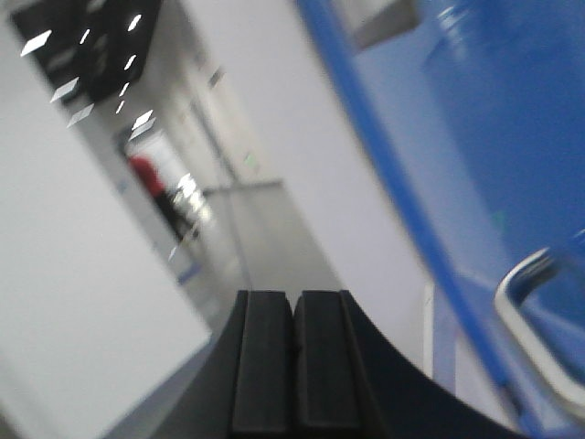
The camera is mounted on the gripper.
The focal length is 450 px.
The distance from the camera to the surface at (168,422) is 69 mm.
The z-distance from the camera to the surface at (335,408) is 70 mm.
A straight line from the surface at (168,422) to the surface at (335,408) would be 25 mm long.
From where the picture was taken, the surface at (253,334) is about 87 mm away.
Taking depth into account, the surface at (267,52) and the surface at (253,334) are 738 mm apart.
